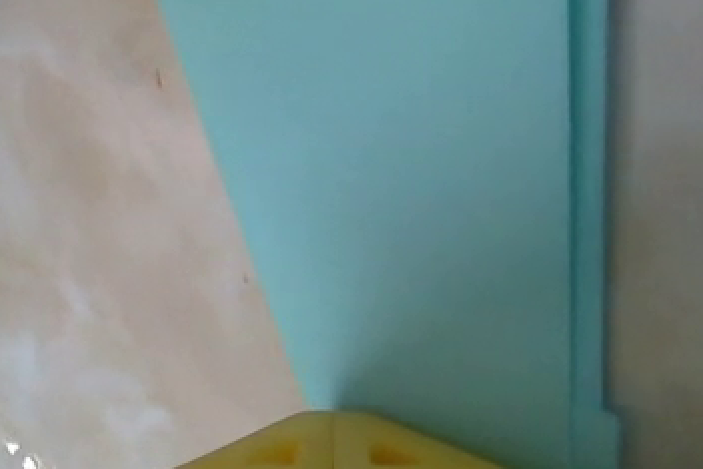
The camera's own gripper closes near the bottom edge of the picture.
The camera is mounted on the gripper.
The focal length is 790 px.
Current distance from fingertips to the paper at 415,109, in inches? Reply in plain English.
About 1.7 inches from the paper at 415,109.
